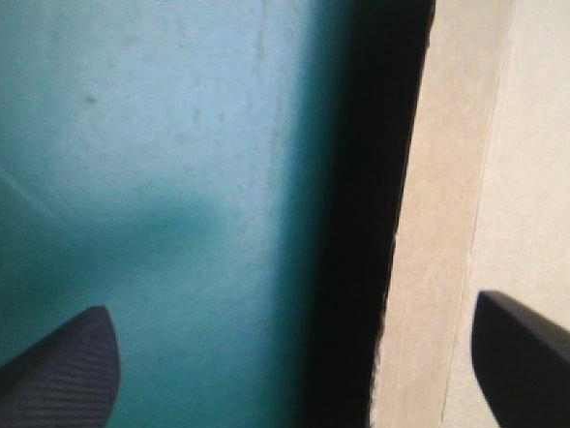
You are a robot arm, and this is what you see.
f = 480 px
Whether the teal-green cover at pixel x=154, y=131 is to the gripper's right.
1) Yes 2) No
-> 2
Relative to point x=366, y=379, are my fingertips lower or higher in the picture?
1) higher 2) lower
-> 1
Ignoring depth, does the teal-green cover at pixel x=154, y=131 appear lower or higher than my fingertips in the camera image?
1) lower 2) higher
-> 2
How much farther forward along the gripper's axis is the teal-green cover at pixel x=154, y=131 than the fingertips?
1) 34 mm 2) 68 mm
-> 2
